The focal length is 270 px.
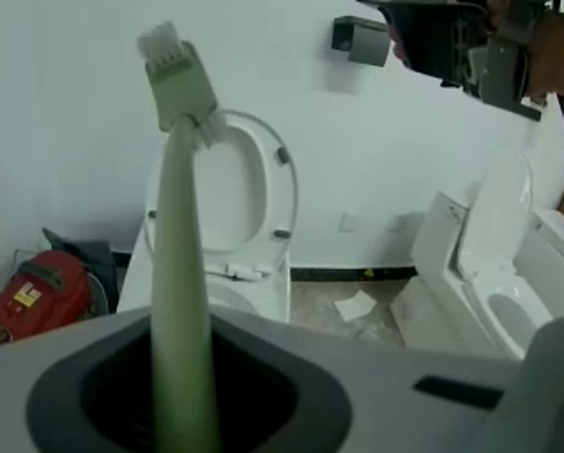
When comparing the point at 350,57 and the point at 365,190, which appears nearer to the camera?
the point at 350,57

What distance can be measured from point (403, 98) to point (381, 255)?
742 millimetres

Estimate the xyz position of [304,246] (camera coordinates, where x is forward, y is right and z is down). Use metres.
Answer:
(1.247, 0.102, 0.090)

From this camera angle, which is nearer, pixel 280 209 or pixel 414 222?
pixel 280 209

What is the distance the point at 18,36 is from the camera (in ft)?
1.306

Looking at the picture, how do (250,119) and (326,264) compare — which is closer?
(250,119)

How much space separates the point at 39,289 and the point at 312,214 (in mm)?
991

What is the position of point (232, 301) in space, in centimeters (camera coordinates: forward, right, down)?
(70.8, -12.2, 20.1)

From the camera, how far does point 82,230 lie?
3.051ft

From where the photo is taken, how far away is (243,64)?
0.748 metres

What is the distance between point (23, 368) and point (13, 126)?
890 mm

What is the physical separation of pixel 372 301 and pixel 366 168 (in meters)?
0.642

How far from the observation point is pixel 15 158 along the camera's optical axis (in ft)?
1.691

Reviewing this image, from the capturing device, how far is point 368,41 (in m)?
0.722

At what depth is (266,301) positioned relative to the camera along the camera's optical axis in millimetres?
684

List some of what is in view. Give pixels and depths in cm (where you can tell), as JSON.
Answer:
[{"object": "handle", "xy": [177, 312]}, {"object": "toilet", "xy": [230, 227], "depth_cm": 67.3}]

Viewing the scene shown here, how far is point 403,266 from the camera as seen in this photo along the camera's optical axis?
1.507 m

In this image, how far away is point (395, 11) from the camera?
189 mm
